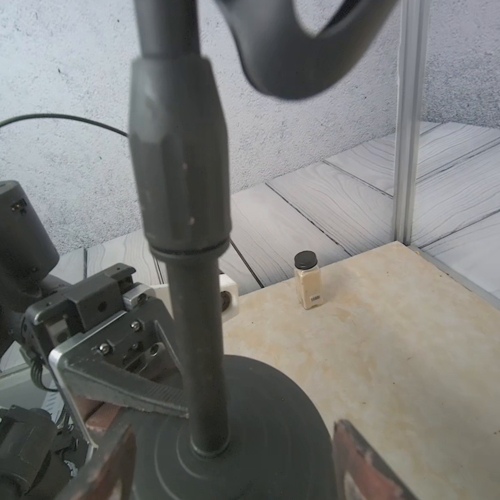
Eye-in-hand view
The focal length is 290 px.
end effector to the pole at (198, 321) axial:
0.5 inches
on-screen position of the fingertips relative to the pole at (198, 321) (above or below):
below
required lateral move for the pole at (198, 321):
left
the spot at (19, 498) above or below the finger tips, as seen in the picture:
below
